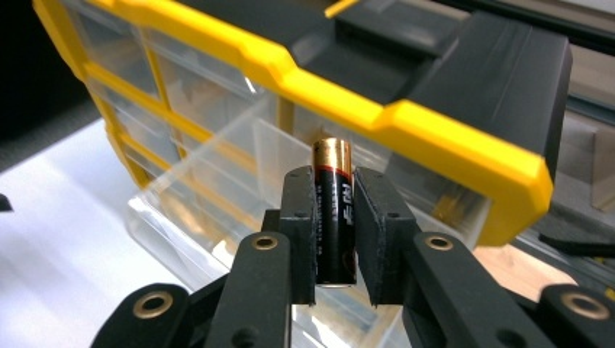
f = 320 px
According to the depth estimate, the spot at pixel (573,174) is 130.8 centimeters from the camera.
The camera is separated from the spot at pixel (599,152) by 133.0 centimeters.
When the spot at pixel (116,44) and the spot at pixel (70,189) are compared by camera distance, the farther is the spot at pixel (70,189).
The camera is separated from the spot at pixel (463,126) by 13.3 centimeters.
